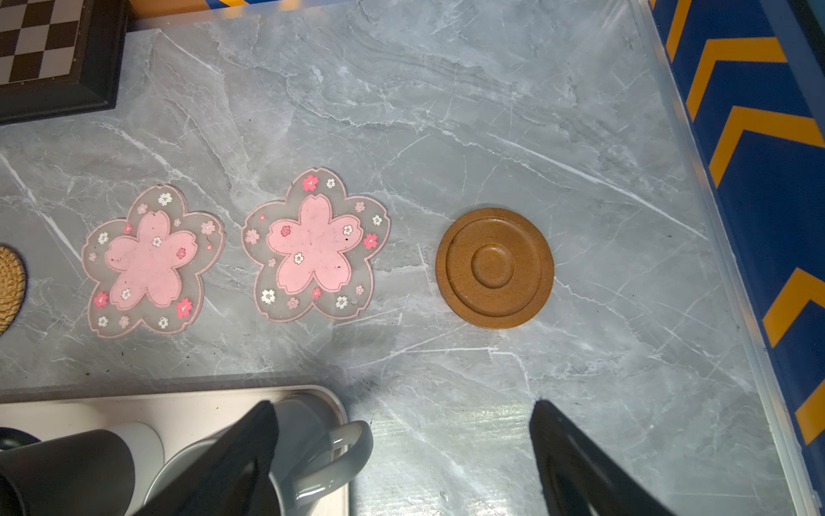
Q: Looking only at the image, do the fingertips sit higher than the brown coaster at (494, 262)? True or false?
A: false
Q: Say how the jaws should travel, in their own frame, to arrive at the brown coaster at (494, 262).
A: 3.6 in to the right, 1.9 in down, 7.1 in forward
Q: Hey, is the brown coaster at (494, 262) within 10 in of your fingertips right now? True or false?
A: true
